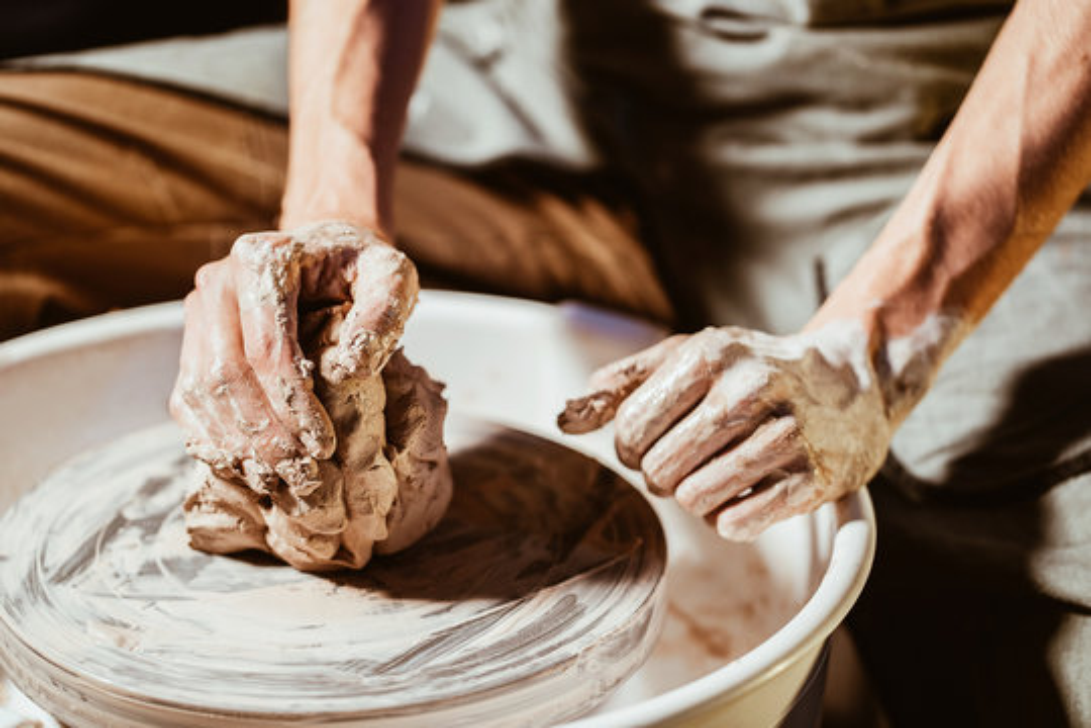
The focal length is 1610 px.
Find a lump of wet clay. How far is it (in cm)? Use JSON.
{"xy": [348, 482], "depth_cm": 84.7}
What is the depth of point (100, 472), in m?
0.988
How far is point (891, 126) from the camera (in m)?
1.220
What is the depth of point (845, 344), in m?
0.944
